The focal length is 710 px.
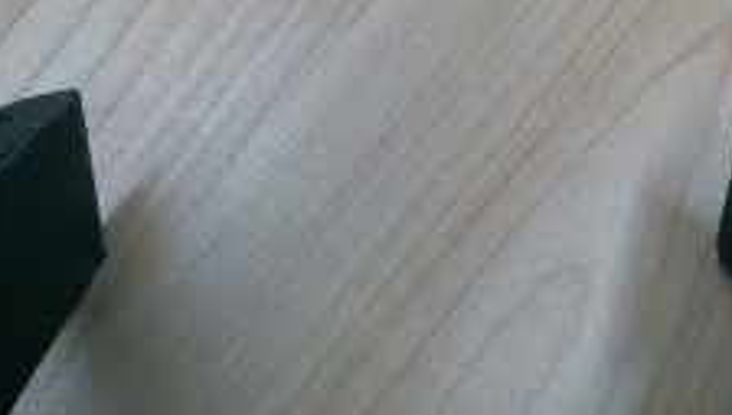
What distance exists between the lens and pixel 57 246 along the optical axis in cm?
7.5

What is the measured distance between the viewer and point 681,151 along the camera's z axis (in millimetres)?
104

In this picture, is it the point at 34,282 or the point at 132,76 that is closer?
the point at 34,282

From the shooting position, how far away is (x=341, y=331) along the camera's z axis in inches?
3.73

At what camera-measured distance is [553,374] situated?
0.307ft

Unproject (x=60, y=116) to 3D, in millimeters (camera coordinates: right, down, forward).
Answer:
(-32, -10, 74)

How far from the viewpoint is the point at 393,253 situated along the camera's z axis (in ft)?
0.322

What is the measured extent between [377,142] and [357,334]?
0.028 metres

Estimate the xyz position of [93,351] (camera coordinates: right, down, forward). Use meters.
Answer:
(-0.035, 0.019, 0.094)

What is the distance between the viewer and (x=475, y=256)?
3.87 inches

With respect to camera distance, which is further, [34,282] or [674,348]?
[674,348]

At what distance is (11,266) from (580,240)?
71mm

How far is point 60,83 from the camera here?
106mm

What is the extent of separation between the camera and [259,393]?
92 mm

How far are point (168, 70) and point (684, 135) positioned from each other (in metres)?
0.078

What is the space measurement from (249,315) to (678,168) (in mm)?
64

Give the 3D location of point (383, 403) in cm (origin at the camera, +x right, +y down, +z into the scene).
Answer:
(0.2, 2.5, 9.2)

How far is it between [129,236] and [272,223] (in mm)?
20

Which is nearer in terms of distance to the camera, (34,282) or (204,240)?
(34,282)

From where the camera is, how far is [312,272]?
0.097 m

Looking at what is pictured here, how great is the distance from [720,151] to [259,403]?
0.074 m
